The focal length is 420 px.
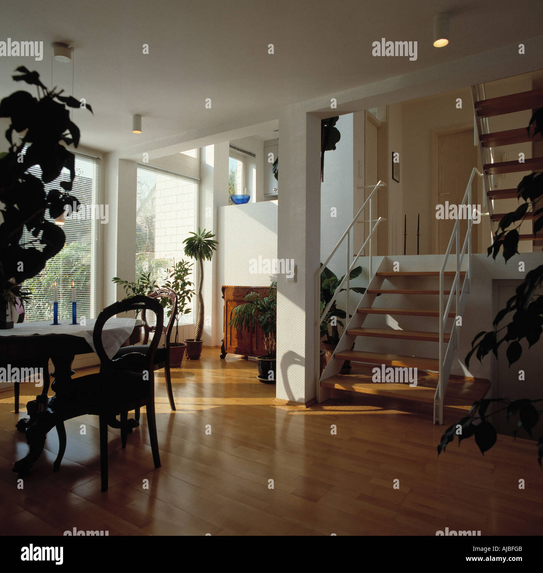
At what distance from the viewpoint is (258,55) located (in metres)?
2.93

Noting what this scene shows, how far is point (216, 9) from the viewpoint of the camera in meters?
2.43

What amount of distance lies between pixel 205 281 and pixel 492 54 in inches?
185

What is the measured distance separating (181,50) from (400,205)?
4891 mm

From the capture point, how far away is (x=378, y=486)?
2.27 metres

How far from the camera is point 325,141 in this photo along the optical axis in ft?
13.5

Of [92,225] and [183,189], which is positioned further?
[183,189]

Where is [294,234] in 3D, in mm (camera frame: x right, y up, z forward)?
(207, 465, 3764)

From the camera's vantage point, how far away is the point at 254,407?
3662mm

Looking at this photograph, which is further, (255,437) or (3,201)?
(255,437)

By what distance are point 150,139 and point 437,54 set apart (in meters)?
3.17

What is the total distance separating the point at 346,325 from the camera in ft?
14.6

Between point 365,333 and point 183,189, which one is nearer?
point 365,333

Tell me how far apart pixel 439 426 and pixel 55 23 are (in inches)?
149

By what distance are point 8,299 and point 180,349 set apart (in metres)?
2.48

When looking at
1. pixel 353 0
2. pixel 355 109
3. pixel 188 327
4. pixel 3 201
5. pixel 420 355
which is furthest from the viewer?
pixel 188 327

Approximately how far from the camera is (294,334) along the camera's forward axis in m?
3.79

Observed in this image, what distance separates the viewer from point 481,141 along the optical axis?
385cm

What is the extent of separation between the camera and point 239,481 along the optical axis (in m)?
2.32

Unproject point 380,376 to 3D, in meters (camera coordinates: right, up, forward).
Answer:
(1.05, -0.87, 4.07)

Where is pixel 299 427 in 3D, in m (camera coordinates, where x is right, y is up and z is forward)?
(0.21, -1.07, 3.19)

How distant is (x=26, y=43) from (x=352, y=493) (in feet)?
11.3

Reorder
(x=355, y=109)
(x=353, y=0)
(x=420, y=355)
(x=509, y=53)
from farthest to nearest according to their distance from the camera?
(x=420, y=355) → (x=355, y=109) → (x=509, y=53) → (x=353, y=0)
